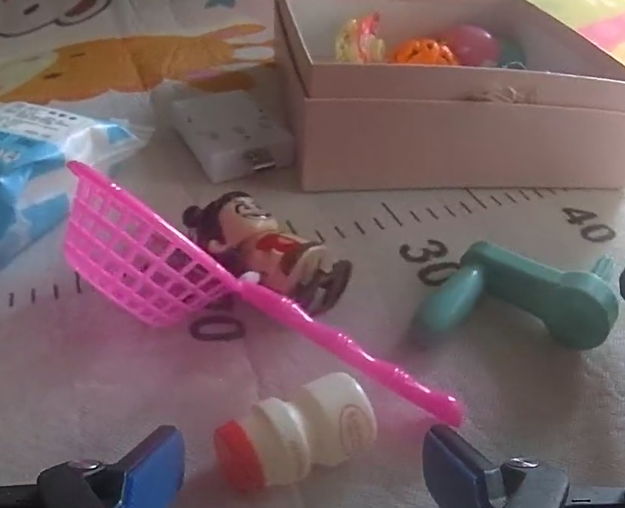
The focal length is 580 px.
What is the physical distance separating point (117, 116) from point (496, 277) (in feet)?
0.838

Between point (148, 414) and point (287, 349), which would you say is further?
point (287, 349)

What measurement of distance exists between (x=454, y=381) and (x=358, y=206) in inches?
4.39

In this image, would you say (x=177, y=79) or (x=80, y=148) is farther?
(x=177, y=79)

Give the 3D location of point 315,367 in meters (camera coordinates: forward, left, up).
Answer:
(0.205, -0.001, -0.040)

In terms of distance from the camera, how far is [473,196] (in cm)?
29.7

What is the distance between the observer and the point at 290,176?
303mm

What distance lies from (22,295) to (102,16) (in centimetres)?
46.0

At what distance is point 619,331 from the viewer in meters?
0.223

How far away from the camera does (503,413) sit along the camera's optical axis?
19.1 cm

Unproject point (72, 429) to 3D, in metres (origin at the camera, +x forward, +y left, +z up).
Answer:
(0.173, 0.079, -0.057)

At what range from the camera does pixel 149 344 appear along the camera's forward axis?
0.207 metres

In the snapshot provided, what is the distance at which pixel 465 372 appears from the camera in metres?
0.206

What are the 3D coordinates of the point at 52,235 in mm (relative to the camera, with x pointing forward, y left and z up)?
(259, 124, 10)

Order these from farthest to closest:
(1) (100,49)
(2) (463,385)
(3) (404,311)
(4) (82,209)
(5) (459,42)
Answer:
(1) (100,49)
(5) (459,42)
(3) (404,311)
(2) (463,385)
(4) (82,209)

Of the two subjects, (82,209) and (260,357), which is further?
(260,357)

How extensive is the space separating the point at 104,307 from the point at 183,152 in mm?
129

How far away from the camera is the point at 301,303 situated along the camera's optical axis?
0.214 m

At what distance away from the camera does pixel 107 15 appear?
572 millimetres

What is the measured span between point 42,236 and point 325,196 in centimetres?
14.1

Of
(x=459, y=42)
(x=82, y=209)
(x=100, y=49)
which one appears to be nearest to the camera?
(x=82, y=209)

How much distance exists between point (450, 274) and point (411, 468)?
0.099 meters

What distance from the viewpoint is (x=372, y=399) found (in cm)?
19.4
